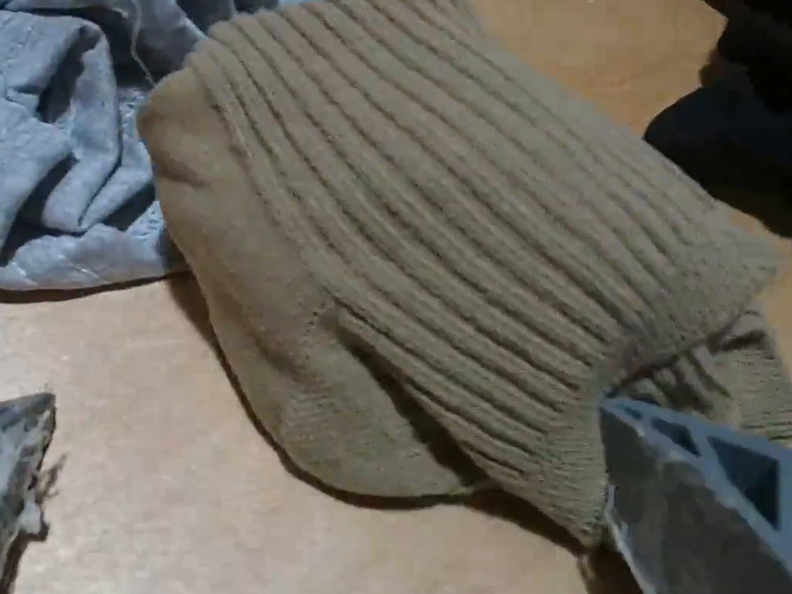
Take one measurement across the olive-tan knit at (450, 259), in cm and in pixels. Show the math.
Physical size ≈ 7.5 cm
Edges: (234, 373), (657, 152)
Apparent size = sqrt((657 - 234)^2 + (373 - 152)^2) = 477 px
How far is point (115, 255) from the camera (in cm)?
13.6
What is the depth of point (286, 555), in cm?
10.6
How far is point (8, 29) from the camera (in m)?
0.144
